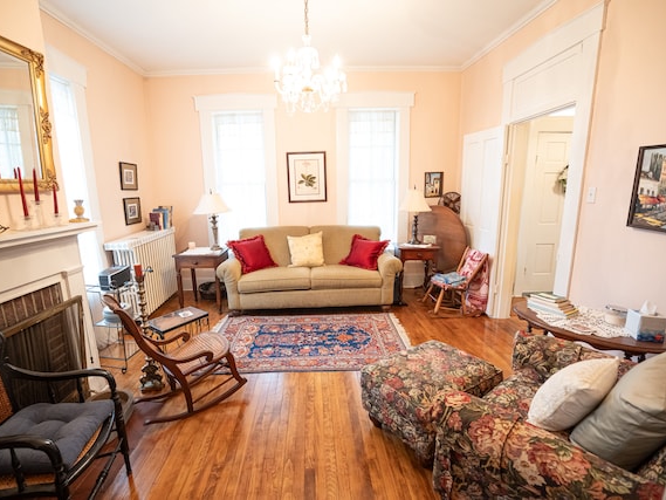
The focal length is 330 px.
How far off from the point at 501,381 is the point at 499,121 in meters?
2.68

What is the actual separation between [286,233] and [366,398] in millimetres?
2612

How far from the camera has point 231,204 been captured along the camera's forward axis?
14.8 feet

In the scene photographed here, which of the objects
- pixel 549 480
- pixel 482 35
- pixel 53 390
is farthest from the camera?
pixel 482 35

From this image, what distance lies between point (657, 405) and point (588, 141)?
2.03 meters

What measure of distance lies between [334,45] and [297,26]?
571mm

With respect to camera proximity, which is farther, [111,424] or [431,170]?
[431,170]

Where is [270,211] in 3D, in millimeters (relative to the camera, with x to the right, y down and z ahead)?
(-854, -526, 4438)

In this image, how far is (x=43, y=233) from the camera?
1.77 metres

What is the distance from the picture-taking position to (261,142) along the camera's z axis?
4.35 metres

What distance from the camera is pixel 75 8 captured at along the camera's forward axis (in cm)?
256

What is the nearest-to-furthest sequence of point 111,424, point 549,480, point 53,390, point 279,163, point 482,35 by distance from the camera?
point 549,480 < point 111,424 < point 53,390 < point 482,35 < point 279,163

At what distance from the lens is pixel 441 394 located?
1403 millimetres

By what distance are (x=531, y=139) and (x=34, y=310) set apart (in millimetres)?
4928

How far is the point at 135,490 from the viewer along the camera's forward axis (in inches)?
62.1

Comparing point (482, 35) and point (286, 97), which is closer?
point (286, 97)

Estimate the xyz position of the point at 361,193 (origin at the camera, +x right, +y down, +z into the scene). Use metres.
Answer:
(0.38, -0.77, 4.54)

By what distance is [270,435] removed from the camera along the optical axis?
1945mm

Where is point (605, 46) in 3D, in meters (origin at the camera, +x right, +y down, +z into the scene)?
(1.79, -1.34, 2.23)

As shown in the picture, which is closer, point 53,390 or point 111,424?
point 111,424

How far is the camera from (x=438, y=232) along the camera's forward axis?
4.28 metres

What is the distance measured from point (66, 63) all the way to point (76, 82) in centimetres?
17

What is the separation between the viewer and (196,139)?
4229 millimetres
